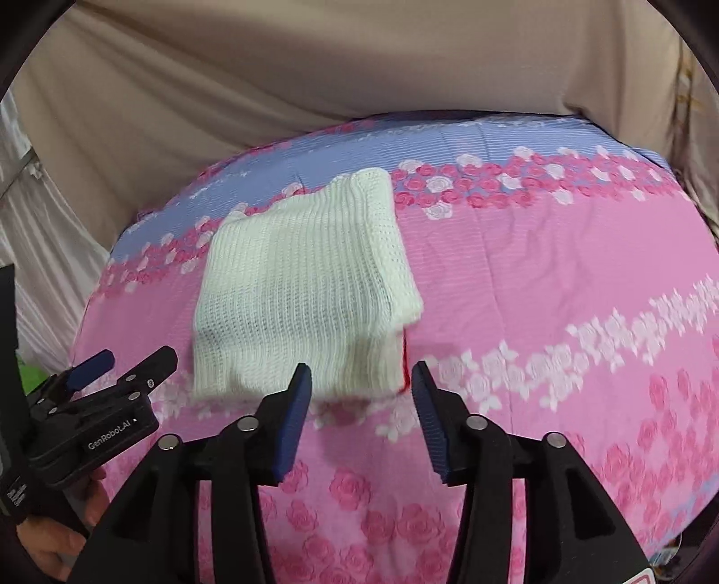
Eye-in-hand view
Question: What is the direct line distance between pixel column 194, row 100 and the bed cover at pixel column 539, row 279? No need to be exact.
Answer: A straight line from pixel column 194, row 100 to the bed cover at pixel column 539, row 279 would be 71 centimeters long.

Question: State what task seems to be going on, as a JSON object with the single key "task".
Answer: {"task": "folding or handling a knitted item on a bed"}

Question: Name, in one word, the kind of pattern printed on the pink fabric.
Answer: Floral

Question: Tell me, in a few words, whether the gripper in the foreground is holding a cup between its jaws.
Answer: No, no cup there.

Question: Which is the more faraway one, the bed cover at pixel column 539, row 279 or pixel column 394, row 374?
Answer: Of the bed cover at pixel column 539, row 279 and pixel column 394, row 374, the one farther from the camera is the bed cover at pixel column 539, row 279.

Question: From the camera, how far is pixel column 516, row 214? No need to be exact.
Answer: The camera is separated from pixel column 516, row 214 by 30 centimeters.

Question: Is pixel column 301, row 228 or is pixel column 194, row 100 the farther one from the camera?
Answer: Of pixel column 301, row 228 and pixel column 194, row 100, the camera is farther from pixel column 194, row 100.

